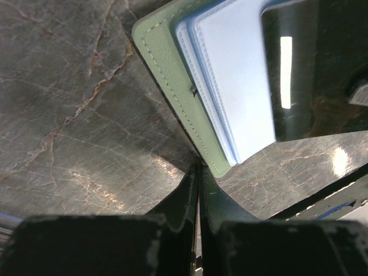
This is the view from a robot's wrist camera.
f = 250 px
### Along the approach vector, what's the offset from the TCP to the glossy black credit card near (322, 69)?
0.7 centimeters.

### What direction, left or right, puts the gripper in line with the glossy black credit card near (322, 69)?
Right!

